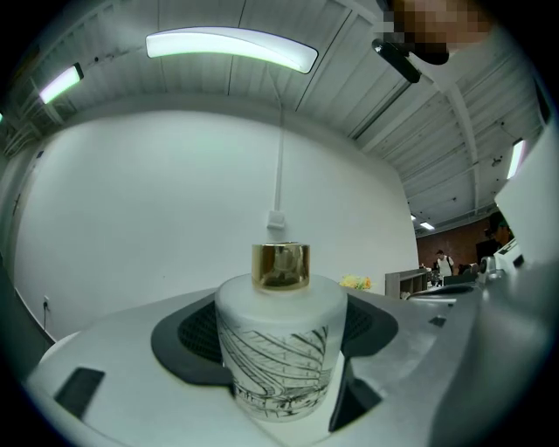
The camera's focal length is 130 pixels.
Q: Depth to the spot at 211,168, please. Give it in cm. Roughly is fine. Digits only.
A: 65
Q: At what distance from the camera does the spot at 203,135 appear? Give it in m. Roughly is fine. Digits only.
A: 0.68
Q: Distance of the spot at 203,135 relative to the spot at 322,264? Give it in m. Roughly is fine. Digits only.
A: 1.10
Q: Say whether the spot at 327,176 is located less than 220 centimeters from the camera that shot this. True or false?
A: true
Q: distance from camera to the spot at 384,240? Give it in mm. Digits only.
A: 978
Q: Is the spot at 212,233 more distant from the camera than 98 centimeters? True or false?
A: false
